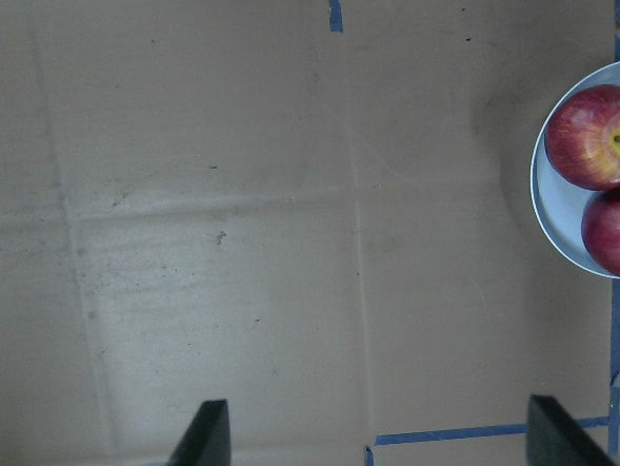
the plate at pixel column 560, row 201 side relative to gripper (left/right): right
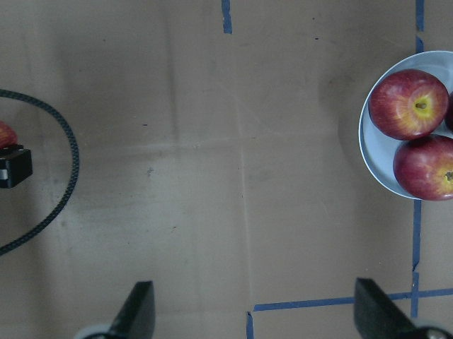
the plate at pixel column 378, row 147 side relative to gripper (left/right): right
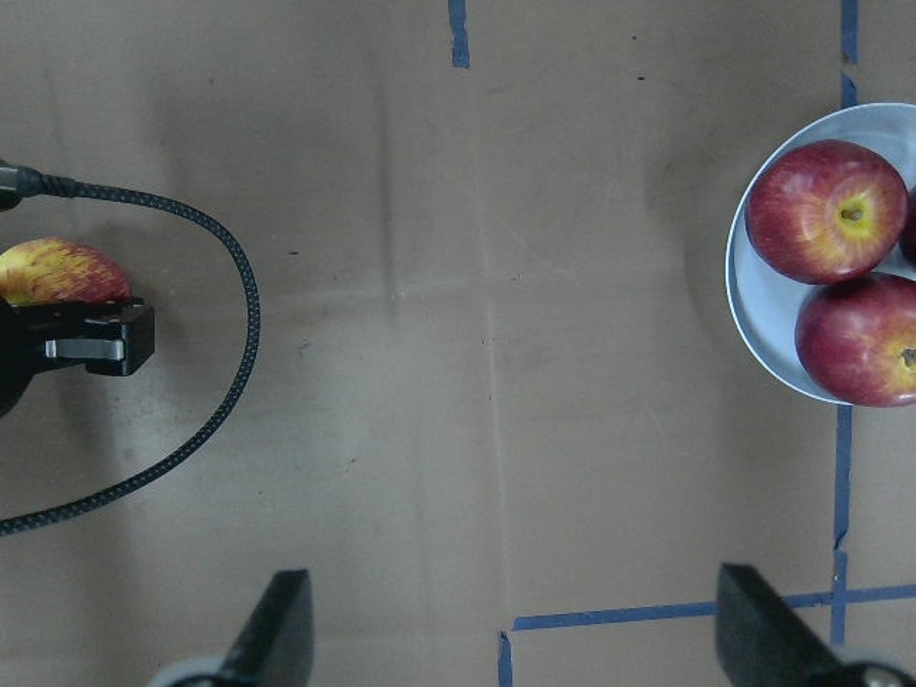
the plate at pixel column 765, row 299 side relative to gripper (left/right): right
